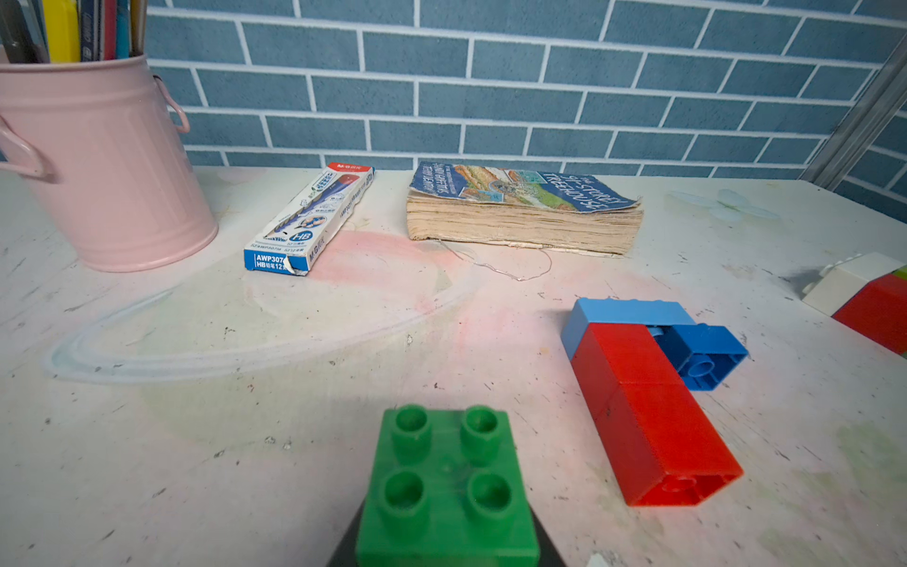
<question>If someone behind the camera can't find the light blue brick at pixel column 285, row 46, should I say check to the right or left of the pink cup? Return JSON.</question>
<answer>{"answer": "right"}</answer>
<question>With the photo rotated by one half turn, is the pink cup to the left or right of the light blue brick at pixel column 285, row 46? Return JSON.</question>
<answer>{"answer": "right"}</answer>
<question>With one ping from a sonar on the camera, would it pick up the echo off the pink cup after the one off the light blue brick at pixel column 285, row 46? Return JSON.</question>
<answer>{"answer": "no"}</answer>
